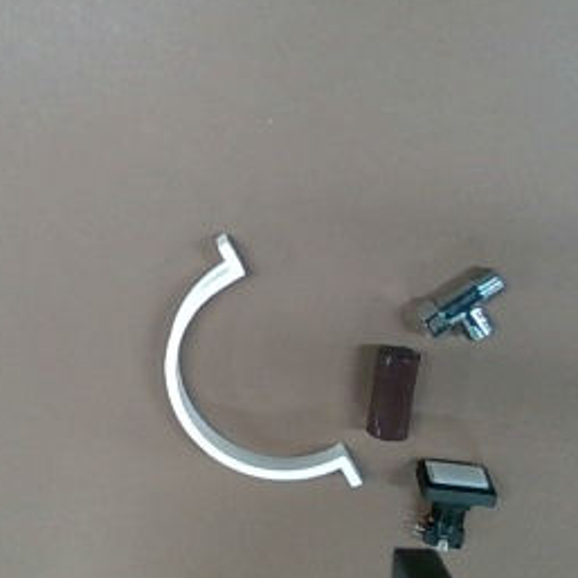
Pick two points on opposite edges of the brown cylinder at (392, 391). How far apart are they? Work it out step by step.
Physical size ≈ 6.6 cm
Endpoints: (384, 439), (400, 346)
Apparent size = √((400 - 384)² + (439 - 346)²) = 94 px
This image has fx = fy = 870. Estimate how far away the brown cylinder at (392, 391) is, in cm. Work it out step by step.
Distance from the camera = focal length × physical size / apparent size = 870 × 6.6 / 94 = 61.1 cm
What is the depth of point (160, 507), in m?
0.650
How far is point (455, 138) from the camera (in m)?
0.579
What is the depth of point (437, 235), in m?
0.593
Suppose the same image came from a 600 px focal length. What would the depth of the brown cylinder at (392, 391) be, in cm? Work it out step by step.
Distance from the camera = focal length × physical size / apparent size = 600 × 6.6 / 94 = 42.1 cm
